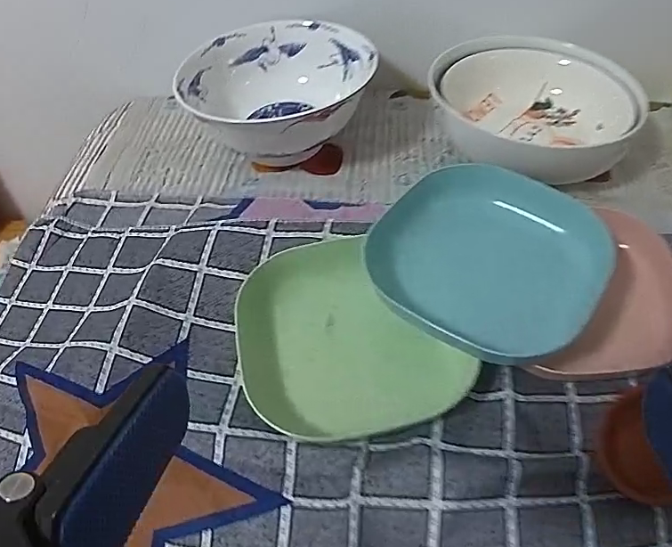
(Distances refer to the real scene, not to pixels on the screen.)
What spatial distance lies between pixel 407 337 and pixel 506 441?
0.301 feet

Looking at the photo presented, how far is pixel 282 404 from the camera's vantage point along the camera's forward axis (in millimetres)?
323

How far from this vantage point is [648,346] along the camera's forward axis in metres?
0.313

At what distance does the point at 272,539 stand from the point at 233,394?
0.319ft

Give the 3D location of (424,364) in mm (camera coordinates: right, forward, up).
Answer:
(53, 328, -56)

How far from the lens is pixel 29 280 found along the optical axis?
0.409 m

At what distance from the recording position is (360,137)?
50.7 centimetres

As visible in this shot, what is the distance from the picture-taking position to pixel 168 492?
29.3 cm

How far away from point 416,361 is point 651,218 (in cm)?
23.6

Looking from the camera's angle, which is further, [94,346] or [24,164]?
[24,164]

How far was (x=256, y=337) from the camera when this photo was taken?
1.149 feet

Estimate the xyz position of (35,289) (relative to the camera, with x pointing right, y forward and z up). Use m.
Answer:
(-0.247, 0.401, -0.019)

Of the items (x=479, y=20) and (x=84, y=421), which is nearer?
(x=84, y=421)

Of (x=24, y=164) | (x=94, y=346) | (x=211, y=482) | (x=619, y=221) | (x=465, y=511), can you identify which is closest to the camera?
(x=465, y=511)

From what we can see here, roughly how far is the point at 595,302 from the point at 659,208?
0.618ft

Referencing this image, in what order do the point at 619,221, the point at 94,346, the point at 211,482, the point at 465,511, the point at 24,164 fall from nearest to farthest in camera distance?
1. the point at 465,511
2. the point at 211,482
3. the point at 94,346
4. the point at 619,221
5. the point at 24,164

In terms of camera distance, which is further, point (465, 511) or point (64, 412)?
point (64, 412)

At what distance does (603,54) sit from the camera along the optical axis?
19.68 inches

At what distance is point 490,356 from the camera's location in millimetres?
281

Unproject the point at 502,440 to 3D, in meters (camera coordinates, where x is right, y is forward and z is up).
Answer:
(0.093, 0.296, -0.098)

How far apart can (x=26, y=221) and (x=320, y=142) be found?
56.3cm

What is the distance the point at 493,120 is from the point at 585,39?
0.485 ft

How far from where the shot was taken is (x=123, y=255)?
1.359 feet
